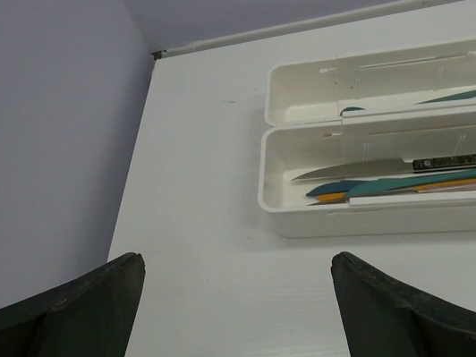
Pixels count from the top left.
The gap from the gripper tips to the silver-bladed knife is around 10.4 in.
